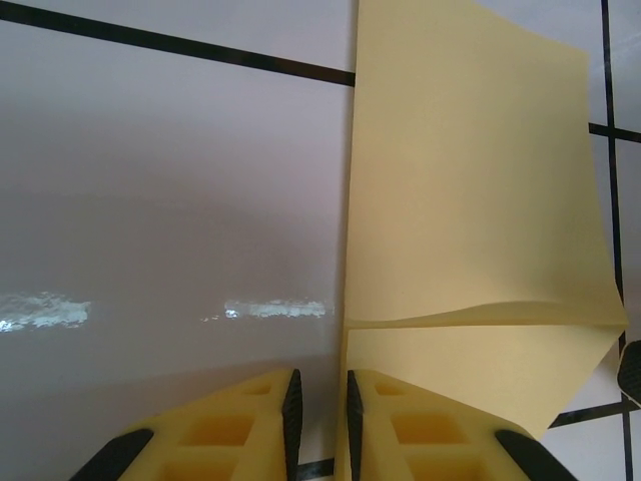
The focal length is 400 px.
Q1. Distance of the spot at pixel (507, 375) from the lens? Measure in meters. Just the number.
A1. 0.119

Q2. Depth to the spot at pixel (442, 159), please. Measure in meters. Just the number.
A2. 0.116

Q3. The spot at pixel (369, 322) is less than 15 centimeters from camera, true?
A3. yes

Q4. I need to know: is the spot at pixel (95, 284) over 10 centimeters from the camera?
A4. no

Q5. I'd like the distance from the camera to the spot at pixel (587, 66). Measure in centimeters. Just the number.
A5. 14.4

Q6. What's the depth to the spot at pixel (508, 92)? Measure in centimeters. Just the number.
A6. 12.8

